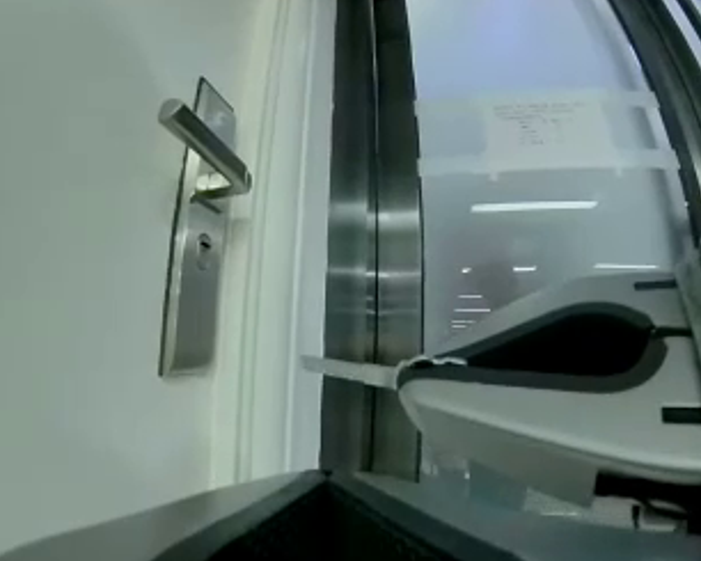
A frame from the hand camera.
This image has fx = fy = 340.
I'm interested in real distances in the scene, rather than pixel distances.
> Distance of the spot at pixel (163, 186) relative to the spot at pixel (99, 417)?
~21.4cm
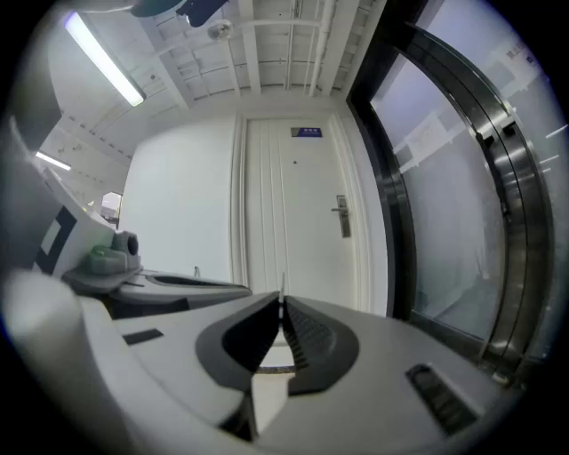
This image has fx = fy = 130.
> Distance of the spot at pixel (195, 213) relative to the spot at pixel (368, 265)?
~134.5cm
